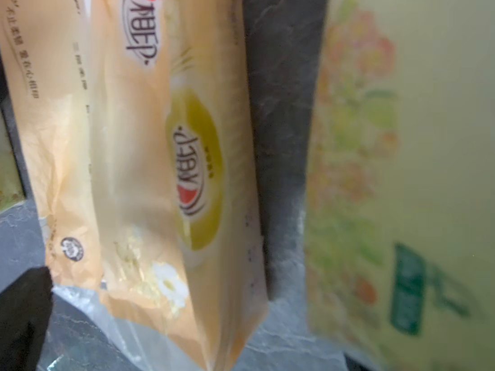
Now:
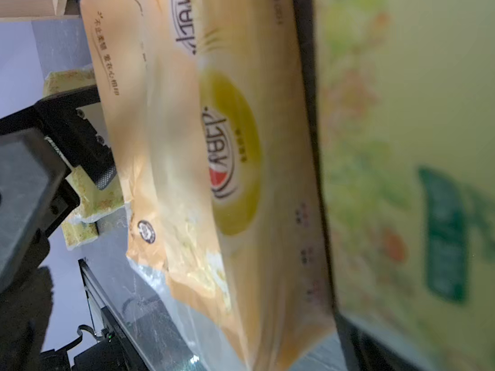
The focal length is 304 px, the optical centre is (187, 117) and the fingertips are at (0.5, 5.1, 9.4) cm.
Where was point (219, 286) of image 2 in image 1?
[165, 295]
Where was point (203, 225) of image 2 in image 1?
[150, 239]
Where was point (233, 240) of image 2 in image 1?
[199, 254]
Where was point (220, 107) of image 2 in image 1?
[192, 126]
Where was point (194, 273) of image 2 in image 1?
[137, 287]
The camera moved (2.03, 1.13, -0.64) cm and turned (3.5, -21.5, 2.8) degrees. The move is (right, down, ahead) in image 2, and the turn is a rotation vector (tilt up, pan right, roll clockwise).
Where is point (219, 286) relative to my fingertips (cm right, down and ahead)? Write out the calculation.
Match in image 1: (165, 295)
Lens distortion: small
Corrected for the turn = (165, 295) rotated by (-3.5, 21.5, -2.8) degrees = (294, 329)
Disparity in x = 294 - 219 = 75 px
Pixels from centre = 294 - 187 = 107 px
Depth = (focal length * move right - pixels from centre * move ahead) / disparity = (304 * 2.03 - 107 * (-0.64)) / 75 = (617.12 - (-68.48)) / 75 = 685.6 / 75 = 9.1 cm
Right of the camera ~ 1.0 cm
Down from the camera ~ 4.8 cm
From the fingertips = (right, down, depth) - fingertips = (1.0, 4.8, 9.1) - (0.5, 5.1, 9.4) = (0.5, -0.3, -0.3) cm
Between the fingers? yes
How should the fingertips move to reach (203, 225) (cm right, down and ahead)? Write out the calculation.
Match in image 1: (150, 239)
Lens distortion: small
Corrected for the turn = (150, 239) rotated by (-3.5, 21.5, -2.8) degrees = (274, 264)
Disparity in x = 274 - 203 = 71 px
Pixels from centre = 274 - 187 = 87 px
Depth = (focal length * move right - pixels from centre * move ahead) / disparity = (304 * 2.03 - 87 * (-0.64)) / 71 = (617.12 - (-55.68)) / 71 = 672.8 / 71 = 9.5 cm
Right of the camera ~ 0.5 cm
Down from the camera ~ 3.2 cm
From the fingertips = (right, down, depth) - fingertips = (0.5, 3.2, 9.5) - (0.5, 5.1, 9.4) = (0.0, -1.9, 0.1) cm
Between the fingers? maybe
